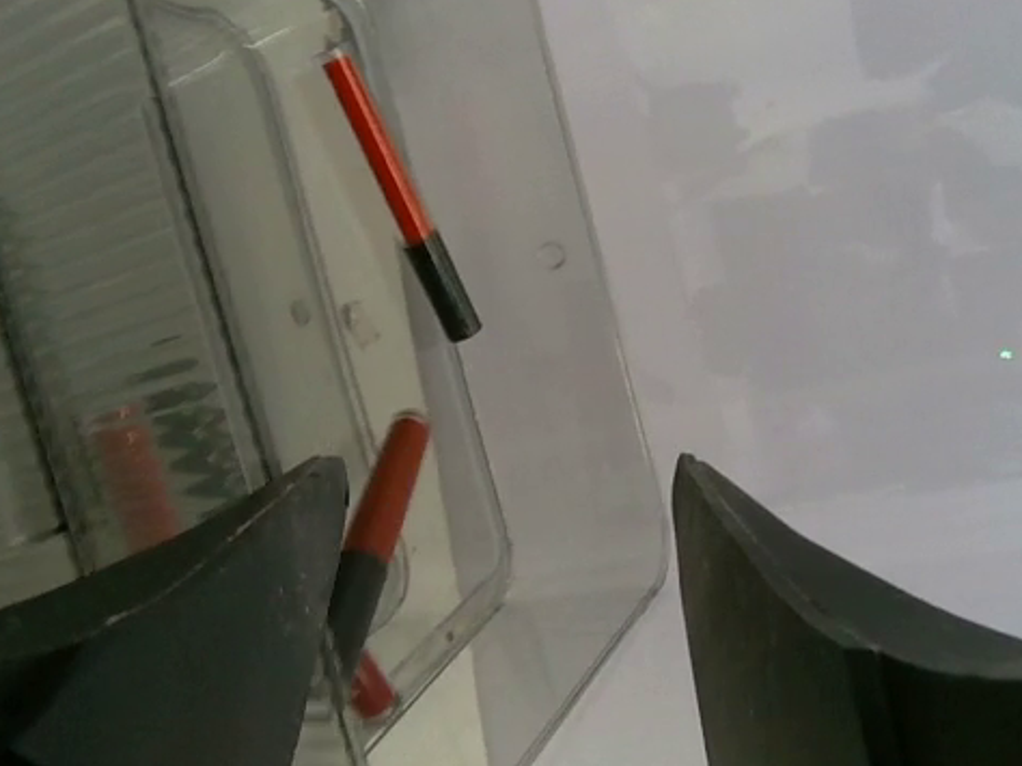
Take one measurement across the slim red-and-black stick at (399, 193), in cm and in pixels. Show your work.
Actual size ≈ 10.3 cm
Endpoints: (334, 54), (467, 337)
Apparent size = √((467 - 334)² + (337 - 54)²) = 313 px
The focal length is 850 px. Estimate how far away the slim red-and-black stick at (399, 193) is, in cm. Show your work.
Distance from the camera = focal length × actual size / apparent size = 850 × 10.3 / 313 = 28.0 cm
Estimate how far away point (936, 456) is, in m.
0.290
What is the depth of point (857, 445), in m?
0.299
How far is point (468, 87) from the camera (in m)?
0.302
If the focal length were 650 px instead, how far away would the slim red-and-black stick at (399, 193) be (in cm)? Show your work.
Distance from the camera = focal length × actual size / apparent size = 650 × 10.3 / 313 = 21.4 cm
